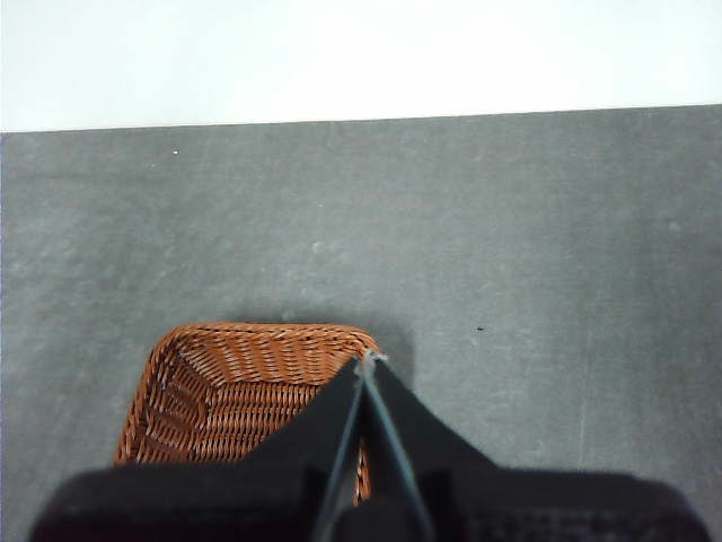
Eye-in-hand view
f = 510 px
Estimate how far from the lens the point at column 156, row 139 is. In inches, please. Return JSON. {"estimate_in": 26.2}
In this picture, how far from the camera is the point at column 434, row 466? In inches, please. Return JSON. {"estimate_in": 3.1}
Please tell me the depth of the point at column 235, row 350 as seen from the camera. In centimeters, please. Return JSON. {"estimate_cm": 43.1}
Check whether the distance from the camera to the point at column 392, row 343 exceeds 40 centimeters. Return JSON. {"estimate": true}
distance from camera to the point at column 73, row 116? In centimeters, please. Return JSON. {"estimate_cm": 68.0}
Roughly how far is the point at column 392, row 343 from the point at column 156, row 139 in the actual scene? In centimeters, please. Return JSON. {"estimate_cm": 42.9}
